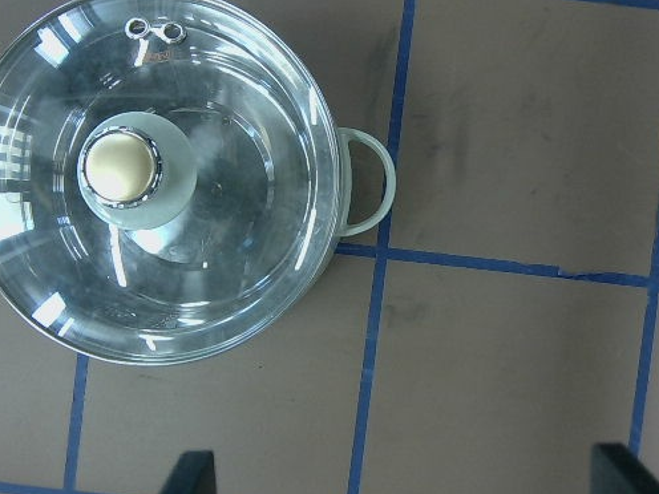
(1) How wide is the lid knob at <120, 162>, so I know how far to open the claw? Give it in millimetres. No need to be exact. Say it as you would aloud.
Solution: Thirty-nine millimetres
(2) How far is the lid knob at <120, 162> from me, looking through this camera? Give it in millimetres. No need to be exact. Say it as you would aloud.
Solution: Three hundred twenty-seven millimetres
